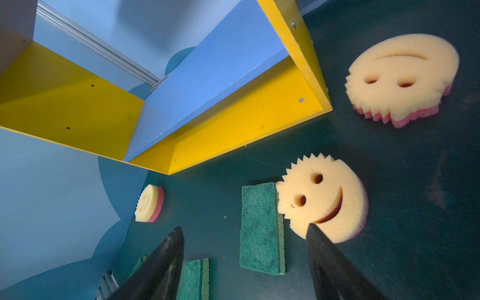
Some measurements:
Question: Specify the displacement of the fingertips to the blue board at (242, 47), resolved along the gripper's left-right, up-down and forward-back axes.
1. 4 mm to the right, 86 mm up and 216 mm forward
2. 4 mm to the right, 86 mm down and 216 mm forward
Answer: 1

Question: Specify the displacement of the fingertips to the smiley sponge at (400, 77), resolved along the gripper's left-right, up-down and forward-back axes.
1. 190 mm to the left, 56 mm up and 142 mm forward
2. 190 mm to the right, 56 mm down and 142 mm forward
3. 190 mm to the right, 56 mm up and 142 mm forward
4. 190 mm to the left, 56 mm down and 142 mm forward
Answer: 3

Question: Specify the displacement of the fingertips to the green-topped sponge at (262, 247), resolved along the gripper's left-right, up-down and forward-back axes.
1. 32 mm to the left, 157 mm up and 89 mm forward
2. 32 mm to the right, 157 mm down and 89 mm forward
3. 32 mm to the right, 157 mm up and 89 mm forward
4. 32 mm to the left, 157 mm down and 89 mm forward
Answer: 2

